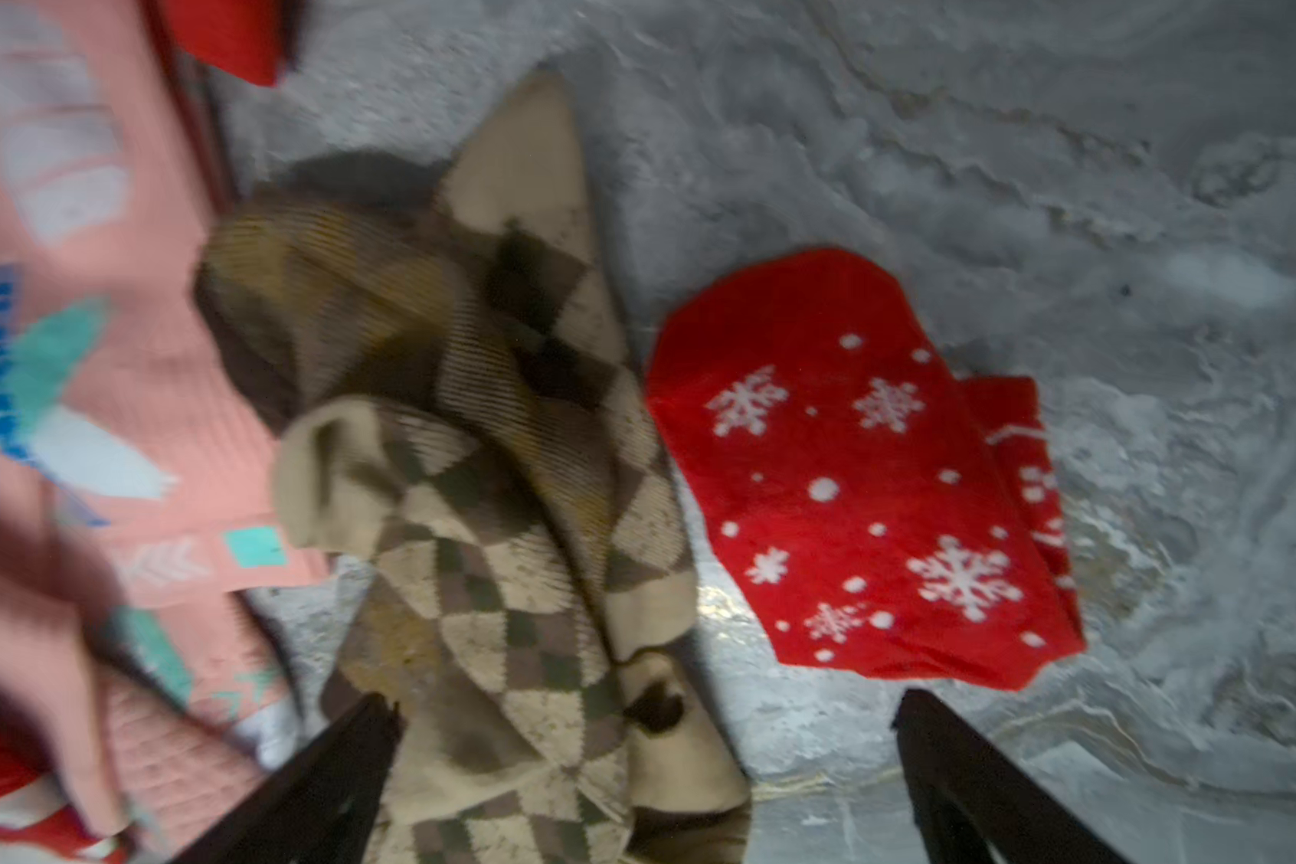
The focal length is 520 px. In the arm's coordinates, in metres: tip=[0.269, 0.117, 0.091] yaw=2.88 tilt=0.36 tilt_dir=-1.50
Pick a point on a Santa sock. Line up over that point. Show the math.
Santa sock: at (871, 527)
Spot straight below the gripper: (685, 562)
Gap right in the picture ≈ 0.055 m
Gap up in the picture ≈ 0.018 m
Picture right, in the arm's axes = (cos(yaw), sin(yaw)) = (cos(2.88), sin(2.88)) = (-0.966, 0.259)
Picture up, in the arm's axes = (-sin(yaw), cos(yaw)) = (-0.259, -0.966)
Move = gap right · picture right + gap up · picture up = 0.055 · (-0.966, 0.259) + 0.018 · (-0.259, -0.966) = (-0.058, -0.003) m
New position = tip + move = (0.269, 0.117) + (-0.058, -0.003) = (0.211, 0.114) m
Distance to move = √((-0.058)² + (-0.003)²) = 0.058 m
Lined up already (within 0.02 m)? 0.058 ≥ 0.02, so no
